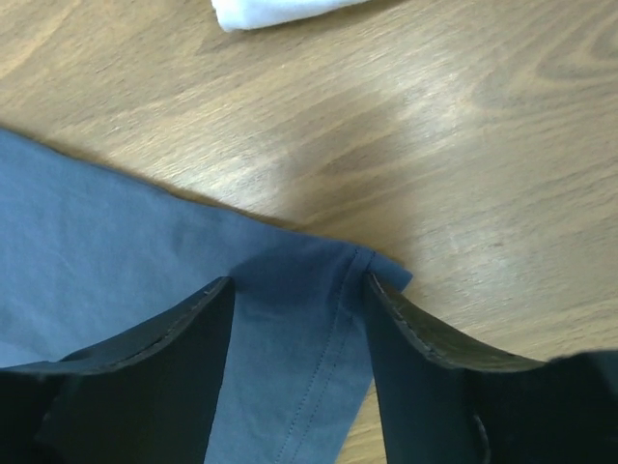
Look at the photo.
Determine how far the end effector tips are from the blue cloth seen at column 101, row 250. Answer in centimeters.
approximately 9 cm

